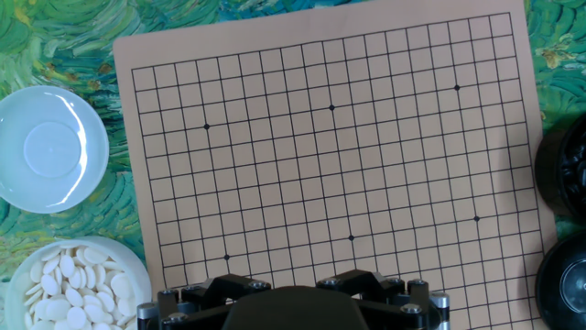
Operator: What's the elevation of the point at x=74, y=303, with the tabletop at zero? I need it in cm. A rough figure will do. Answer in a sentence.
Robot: It's 4 centimeters up.
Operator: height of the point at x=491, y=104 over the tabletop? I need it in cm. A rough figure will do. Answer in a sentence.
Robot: It's 0 centimeters up.
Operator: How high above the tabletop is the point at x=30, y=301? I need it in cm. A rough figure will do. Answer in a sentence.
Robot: Its height is 4 centimeters.
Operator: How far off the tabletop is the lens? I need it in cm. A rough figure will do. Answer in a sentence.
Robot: The camera is at 44 centimeters.
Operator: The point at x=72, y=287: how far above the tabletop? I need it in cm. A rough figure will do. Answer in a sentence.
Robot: Its height is 4 centimeters.
